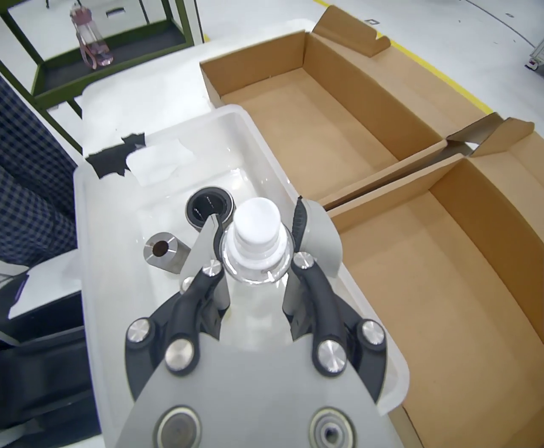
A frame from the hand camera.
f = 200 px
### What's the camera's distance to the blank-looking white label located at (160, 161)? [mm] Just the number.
248

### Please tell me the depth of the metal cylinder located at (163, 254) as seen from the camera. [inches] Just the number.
8.9

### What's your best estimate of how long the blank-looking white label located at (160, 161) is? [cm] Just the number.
7.4

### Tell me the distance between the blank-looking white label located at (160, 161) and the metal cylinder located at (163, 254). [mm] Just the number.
113

